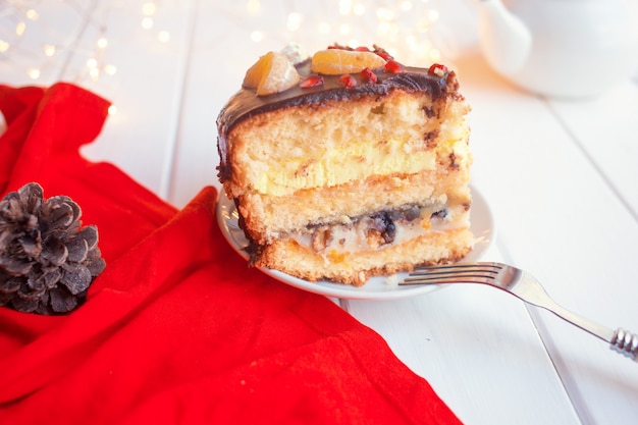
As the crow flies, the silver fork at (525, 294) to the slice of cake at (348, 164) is 11.2 centimetres.
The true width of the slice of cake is 12.5 centimetres.
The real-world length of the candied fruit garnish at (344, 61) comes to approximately 3.7 centimetres.
